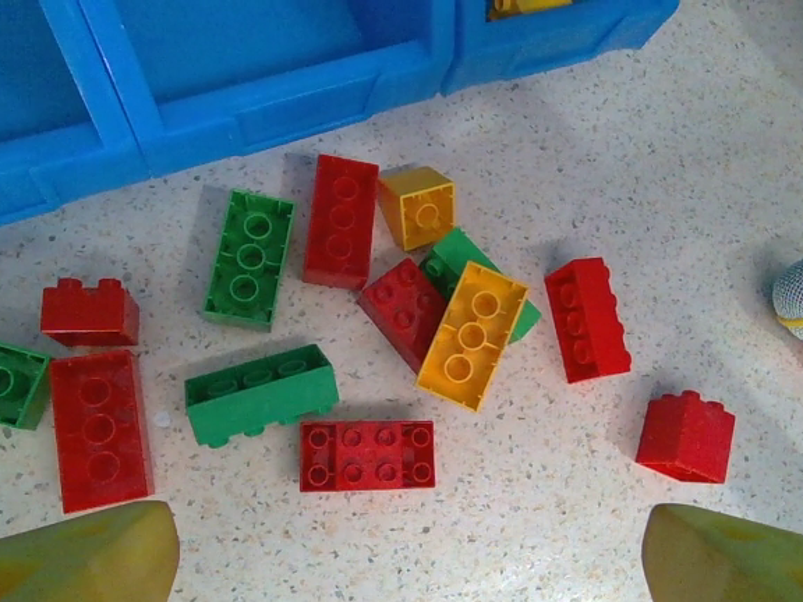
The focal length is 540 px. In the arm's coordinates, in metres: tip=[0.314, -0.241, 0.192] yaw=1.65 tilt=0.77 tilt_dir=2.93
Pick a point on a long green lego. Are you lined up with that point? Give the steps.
Long green lego: at (283, 386)
Going straight down, the gripper lands at: (311, 497)
Offset right in the image ≈ -0.016 m
Offset up in the image ≈ 0.046 m
Image right, in the arm's axes = (cos(yaw), sin(yaw)) = (cos(1.65), sin(1.65)) = (-0.079, 0.997)
Image up, in the arm's axes = (-sin(yaw), cos(yaw)) = (-0.997, -0.079)
Move = offset right * image right + offset up * image up = -0.016 * (-0.079, 0.997) + 0.046 * (-0.997, -0.079) = (-0.045, -0.020) m
New position = tip + move = (0.314, -0.241) + (-0.045, -0.020) = (0.269, -0.261) m
Length of the move = sqrt((-0.045)^2 + (-0.020)^2) = 0.049 m
Lined up (within 0.02 m)? 0.049 >= 0.02, so no
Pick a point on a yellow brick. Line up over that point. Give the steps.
Yellow brick: at (485, 305)
Going straight down, the gripper lands at: (311, 497)
Offset right in the image ≈ 0.073 m
Offset up in the image ≈ 0.087 m
Image right, in the arm's axes = (cos(yaw), sin(yaw)) = (cos(1.65), sin(1.65)) = (-0.079, 0.997)
Image up, in the arm's axes = (-sin(yaw), cos(yaw)) = (-0.997, -0.079)
Move = offset right * image right + offset up * image up = 0.073 * (-0.079, 0.997) + 0.087 * (-0.997, -0.079) = (-0.093, 0.066) m
New position = tip + move = (0.314, -0.241) + (-0.093, 0.066) = (0.221, -0.175) m
Length of the move = sqrt((-0.093)^2 + 0.066^2) = 0.114 m
Lined up already (within 0.02 m)? 0.114 >= 0.02, so no
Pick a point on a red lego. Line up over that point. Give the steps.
Red lego: at (98, 397)
Going straight down, the gripper lands at: (311, 497)
Offset right in the image ≈ -0.093 m
Offset up in the image ≈ 0.040 m
Image right, in the arm's axes = (cos(yaw), sin(yaw)) = (cos(1.65), sin(1.65)) = (-0.079, 0.997)
Image up, in the arm's axes = (-sin(yaw), cos(yaw)) = (-0.997, -0.079)
Move = offset right * image right + offset up * image up = -0.093 * (-0.079, 0.997) + 0.040 * (-0.997, -0.079) = (-0.033, -0.096) m
New position = tip + move = (0.314, -0.241) + (-0.033, -0.096) = (0.281, -0.337) m
Length of the move = sqrt((-0.033)^2 + (-0.096)^2) = 0.102 m
Lined up already (within 0.02 m)? 0.102 >= 0.02, so no
